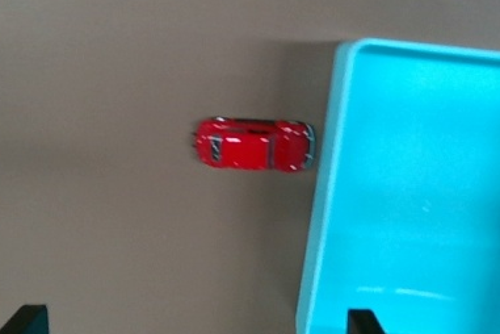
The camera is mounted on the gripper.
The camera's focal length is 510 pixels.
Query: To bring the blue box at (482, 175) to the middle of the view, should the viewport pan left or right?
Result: right
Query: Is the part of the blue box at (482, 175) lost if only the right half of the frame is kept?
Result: no
